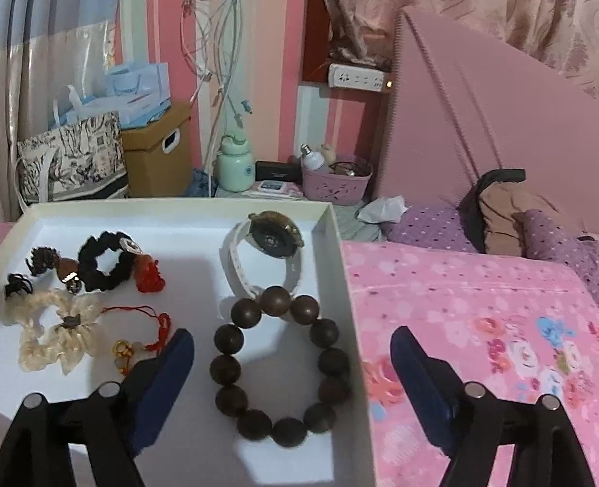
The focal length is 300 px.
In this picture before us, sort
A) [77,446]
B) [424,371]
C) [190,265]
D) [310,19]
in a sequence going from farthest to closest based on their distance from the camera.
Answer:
[310,19] > [190,265] > [77,446] > [424,371]

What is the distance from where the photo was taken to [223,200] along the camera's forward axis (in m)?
0.251

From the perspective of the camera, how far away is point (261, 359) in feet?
0.603

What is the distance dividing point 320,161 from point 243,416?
73.1 cm

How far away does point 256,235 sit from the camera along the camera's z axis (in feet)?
0.761

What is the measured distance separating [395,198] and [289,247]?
0.563m

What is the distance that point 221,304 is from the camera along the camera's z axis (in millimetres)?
211

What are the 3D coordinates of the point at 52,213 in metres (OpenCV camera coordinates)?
(-0.264, -0.033, 0.236)

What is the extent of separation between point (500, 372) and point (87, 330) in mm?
301

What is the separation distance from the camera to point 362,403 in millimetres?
139

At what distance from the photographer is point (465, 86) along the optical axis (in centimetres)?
60.3

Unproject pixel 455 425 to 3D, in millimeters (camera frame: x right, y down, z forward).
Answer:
(43, 49, 61)

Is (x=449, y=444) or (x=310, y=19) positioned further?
(x=310, y=19)

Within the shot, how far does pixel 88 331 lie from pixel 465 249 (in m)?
0.742

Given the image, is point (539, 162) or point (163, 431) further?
point (539, 162)

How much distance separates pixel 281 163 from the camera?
0.887 m

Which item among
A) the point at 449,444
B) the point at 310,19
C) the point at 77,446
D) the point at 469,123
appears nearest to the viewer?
the point at 449,444

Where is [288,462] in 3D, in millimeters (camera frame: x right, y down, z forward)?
(-5, 125, 136)

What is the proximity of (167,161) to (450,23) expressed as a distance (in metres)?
0.827

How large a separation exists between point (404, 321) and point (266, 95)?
0.740 metres

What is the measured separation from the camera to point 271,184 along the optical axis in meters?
0.870

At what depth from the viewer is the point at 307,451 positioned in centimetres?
14.1

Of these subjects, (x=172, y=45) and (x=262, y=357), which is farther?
(x=172, y=45)
